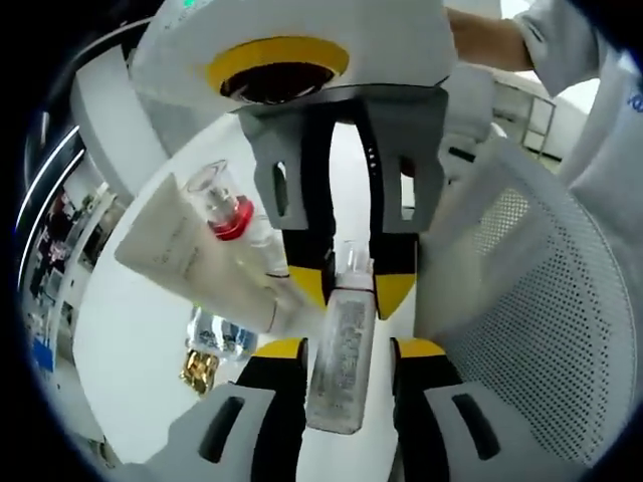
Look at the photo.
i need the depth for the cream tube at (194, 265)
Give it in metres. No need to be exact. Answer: approx. 0.10m
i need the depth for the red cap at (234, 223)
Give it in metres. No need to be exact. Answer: approx. 0.14m
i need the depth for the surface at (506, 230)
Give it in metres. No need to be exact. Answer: approx. 0.14m
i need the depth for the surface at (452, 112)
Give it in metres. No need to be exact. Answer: approx. 0.92m
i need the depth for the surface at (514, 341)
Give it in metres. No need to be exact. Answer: approx. 0.12m
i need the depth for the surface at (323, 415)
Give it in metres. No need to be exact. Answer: approx. 0.08m
